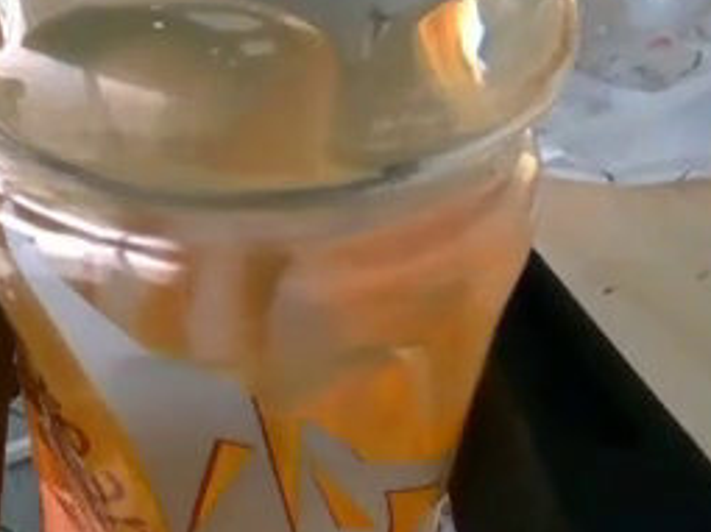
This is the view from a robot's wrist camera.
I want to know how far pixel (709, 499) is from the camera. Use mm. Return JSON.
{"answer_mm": 86}
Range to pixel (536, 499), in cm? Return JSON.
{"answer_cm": 8.7}
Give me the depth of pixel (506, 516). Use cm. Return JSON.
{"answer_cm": 9.5}
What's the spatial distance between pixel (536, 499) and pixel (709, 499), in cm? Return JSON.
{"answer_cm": 1.3}
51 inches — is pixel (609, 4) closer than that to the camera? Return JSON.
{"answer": true}
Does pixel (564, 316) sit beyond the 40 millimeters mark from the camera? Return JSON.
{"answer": true}
